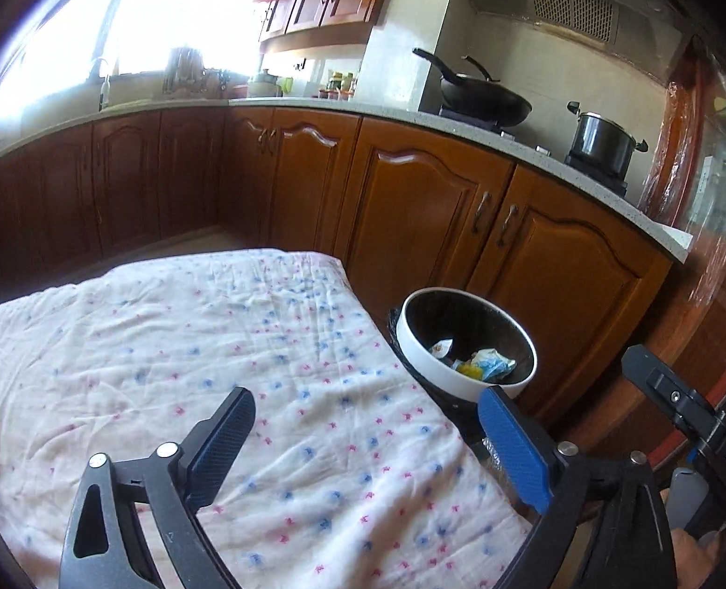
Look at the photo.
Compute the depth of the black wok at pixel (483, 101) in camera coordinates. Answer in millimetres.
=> Estimated at 681 mm.
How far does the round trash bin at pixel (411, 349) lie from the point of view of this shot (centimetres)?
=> Somewhere near 33.0 cm.
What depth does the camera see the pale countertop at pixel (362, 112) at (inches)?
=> It's about 30.4 in away.
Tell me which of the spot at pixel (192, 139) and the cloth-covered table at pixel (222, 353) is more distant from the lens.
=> The spot at pixel (192, 139), by depth.
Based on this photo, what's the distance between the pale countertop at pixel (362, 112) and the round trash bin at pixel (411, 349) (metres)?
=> It comes to 0.765 m.
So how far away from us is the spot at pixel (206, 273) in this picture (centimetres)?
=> Looks like 40.8 cm.
